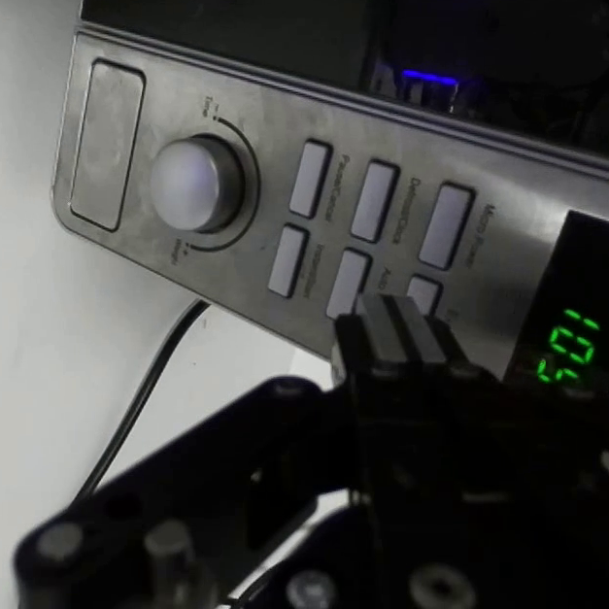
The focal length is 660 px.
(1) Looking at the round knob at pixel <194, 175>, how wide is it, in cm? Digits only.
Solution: 3.0
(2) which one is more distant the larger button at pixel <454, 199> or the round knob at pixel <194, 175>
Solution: round knob
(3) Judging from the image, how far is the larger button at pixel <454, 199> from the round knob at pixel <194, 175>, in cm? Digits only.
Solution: 8.0
